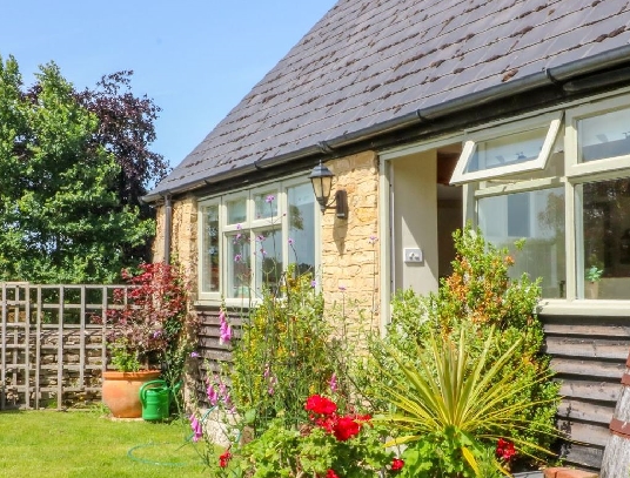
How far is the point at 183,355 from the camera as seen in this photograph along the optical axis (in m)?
10.8

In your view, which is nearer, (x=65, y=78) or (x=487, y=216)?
(x=487, y=216)

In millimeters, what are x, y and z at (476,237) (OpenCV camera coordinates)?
(1089, -8, 5608)

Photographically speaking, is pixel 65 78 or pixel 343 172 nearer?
pixel 343 172

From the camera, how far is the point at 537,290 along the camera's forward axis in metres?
5.31

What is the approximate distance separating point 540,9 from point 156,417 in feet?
22.3

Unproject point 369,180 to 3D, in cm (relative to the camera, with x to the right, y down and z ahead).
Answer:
(48, -51, 727)

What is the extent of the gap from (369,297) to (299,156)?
67.9 inches

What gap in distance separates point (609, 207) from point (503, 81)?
1.16 metres

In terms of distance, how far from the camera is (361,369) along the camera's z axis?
5.65 m

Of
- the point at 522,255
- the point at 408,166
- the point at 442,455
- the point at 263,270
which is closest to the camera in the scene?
the point at 442,455

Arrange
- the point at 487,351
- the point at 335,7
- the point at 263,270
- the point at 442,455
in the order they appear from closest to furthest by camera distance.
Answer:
the point at 442,455
the point at 487,351
the point at 263,270
the point at 335,7

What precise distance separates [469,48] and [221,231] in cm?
453

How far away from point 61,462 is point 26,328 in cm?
460

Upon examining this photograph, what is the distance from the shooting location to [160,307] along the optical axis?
1108 centimetres

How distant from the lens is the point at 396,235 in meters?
7.17

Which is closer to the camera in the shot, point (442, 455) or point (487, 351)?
point (442, 455)

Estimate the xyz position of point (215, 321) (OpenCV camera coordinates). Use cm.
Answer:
(-122, 101, 1029)

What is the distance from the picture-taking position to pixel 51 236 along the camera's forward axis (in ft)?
60.7

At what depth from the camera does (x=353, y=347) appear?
640 cm

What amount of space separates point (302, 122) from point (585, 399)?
188 inches

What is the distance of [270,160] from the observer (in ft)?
28.1

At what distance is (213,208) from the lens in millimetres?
10557
